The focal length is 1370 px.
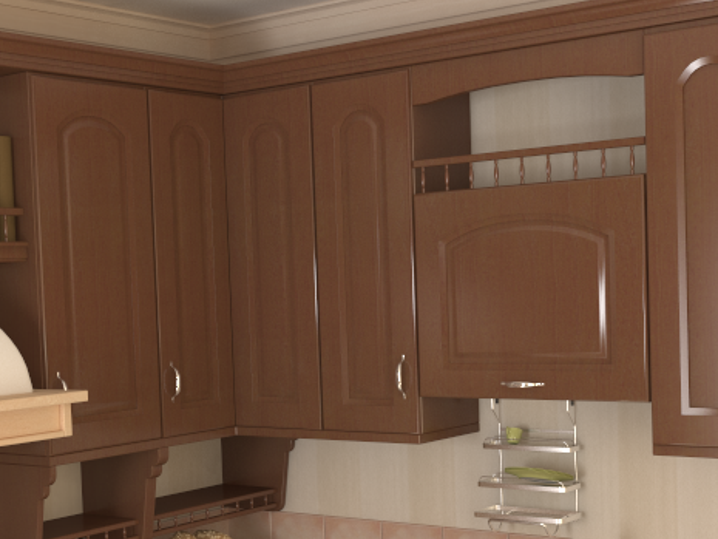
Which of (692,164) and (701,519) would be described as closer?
(692,164)

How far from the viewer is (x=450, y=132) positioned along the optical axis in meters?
3.64

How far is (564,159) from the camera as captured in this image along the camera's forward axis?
358 cm

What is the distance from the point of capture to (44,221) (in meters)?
3.25

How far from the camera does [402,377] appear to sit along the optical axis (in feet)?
11.5

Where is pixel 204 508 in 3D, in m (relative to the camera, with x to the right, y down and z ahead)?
(-0.43, 0.68, 3.81)

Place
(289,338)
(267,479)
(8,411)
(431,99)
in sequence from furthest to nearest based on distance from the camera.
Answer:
(267,479) > (289,338) > (431,99) > (8,411)

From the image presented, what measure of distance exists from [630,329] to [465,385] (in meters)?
0.45

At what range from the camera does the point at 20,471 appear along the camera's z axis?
10.8 feet

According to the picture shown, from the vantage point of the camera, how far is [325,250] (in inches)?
143

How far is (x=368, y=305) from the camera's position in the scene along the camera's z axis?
3561 mm

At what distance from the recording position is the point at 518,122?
144 inches

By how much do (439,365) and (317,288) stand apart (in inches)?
16.7

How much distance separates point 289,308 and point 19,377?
2.87ft

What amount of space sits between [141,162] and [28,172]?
37 cm

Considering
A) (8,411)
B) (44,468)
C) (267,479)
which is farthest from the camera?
(267,479)

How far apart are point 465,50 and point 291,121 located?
0.55 meters

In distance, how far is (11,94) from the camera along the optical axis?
3282 millimetres

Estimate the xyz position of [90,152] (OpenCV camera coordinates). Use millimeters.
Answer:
(-669, -293, 3395)

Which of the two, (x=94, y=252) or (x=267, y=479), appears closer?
(x=94, y=252)

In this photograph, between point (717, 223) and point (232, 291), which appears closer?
point (717, 223)

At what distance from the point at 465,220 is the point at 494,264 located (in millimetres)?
134

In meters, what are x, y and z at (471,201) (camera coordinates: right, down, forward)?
(0.27, -0.16, 3.38)
